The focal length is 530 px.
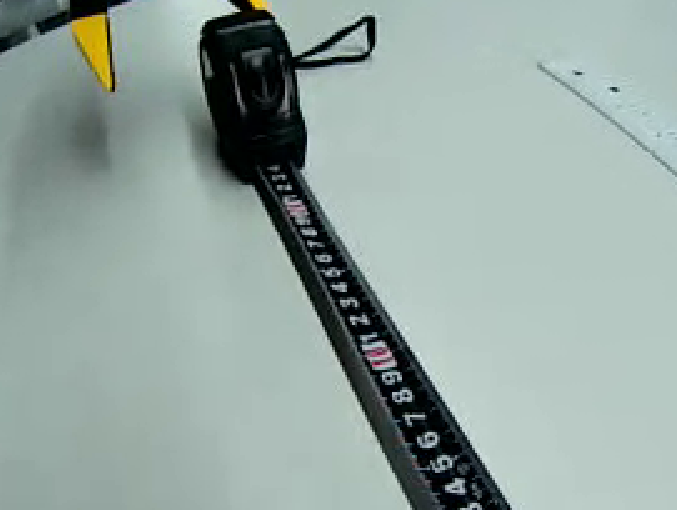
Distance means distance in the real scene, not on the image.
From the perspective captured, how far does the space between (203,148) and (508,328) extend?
220 mm

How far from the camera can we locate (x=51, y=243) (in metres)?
0.28

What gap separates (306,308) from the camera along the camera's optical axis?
0.757ft

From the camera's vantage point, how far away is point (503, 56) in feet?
1.36

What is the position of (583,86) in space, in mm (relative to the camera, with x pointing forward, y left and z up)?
(378, -192, 142)

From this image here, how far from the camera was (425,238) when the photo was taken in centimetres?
25.8

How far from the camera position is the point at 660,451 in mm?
169

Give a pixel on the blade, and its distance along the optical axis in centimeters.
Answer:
(385, 373), 19.3 centimeters

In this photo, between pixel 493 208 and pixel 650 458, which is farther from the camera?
pixel 493 208

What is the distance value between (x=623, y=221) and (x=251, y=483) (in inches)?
9.20

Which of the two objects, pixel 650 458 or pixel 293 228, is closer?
pixel 650 458

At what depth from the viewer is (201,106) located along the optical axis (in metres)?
0.37

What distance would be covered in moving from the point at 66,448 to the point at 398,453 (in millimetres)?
136

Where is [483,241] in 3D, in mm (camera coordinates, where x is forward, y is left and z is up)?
(255, -71, 8)

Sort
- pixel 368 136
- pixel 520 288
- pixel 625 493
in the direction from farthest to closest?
pixel 368 136 → pixel 520 288 → pixel 625 493

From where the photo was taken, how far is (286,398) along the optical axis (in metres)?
0.20

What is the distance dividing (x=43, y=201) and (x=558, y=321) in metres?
0.31

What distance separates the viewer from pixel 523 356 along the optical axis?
0.678 ft
